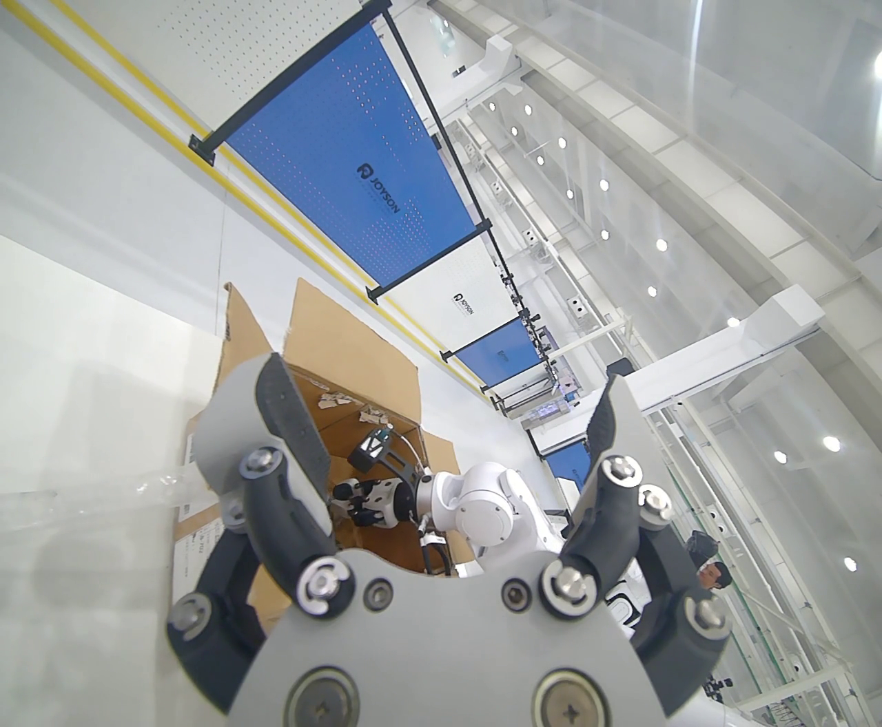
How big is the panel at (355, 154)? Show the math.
Actual size ≈ 136.9 cm
Edges: (296, 80), (435, 254)
Size in pixels = √((435 − 296)² + (254 − 80)²) = 223 px
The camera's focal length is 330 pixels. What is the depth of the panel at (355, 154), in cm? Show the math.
Depth = focal length × actual size / size in pixels = 330 × 136.9 / 223 = 202.6 cm
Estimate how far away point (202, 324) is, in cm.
118.7
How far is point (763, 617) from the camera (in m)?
6.682
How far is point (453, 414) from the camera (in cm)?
346.4
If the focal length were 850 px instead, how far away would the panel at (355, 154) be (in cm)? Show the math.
Depth = focal length × actual size / size in pixels = 850 × 136.9 / 223 = 521.8 cm
